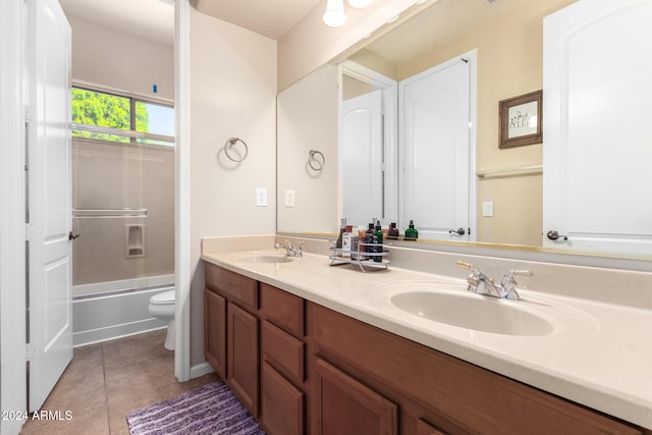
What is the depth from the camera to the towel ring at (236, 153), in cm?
194.8
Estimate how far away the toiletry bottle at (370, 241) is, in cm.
132.3
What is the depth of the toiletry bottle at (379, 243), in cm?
132.0
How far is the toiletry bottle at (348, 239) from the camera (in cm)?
139.5
